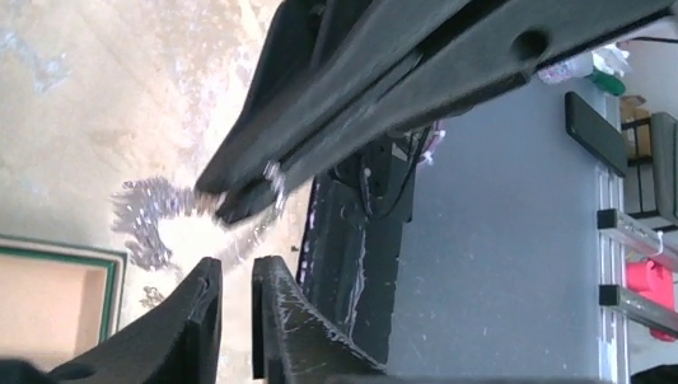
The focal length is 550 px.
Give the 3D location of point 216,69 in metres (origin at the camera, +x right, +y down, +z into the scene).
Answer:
(-0.107, -0.107, 0.466)

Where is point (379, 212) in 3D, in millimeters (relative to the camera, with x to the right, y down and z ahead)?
(38, 21, 553)

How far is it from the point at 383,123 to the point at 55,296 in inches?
10.54

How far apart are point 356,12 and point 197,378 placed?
0.10 m

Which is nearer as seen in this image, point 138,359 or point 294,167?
point 138,359

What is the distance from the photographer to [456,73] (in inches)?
5.12

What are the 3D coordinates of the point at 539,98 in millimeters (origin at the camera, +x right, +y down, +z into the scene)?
(283, -134, 814)

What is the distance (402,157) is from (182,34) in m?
0.26

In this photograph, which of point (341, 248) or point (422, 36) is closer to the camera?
point (422, 36)

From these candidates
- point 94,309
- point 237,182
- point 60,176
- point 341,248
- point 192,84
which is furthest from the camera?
point 341,248

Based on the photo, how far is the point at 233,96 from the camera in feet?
1.55

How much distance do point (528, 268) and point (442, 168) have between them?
0.618 ft

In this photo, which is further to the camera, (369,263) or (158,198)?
(369,263)

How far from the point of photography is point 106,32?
15.84 inches

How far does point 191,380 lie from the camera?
83 mm

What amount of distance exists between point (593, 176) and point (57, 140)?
30.54 inches

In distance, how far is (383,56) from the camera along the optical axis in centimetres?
12.3

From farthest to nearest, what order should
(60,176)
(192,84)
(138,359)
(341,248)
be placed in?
(341,248) → (192,84) → (60,176) → (138,359)

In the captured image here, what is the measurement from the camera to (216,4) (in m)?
0.48

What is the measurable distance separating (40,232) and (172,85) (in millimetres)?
157

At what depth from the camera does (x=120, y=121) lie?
39.9 cm

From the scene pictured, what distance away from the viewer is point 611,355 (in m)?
0.81

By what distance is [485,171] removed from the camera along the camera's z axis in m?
0.69
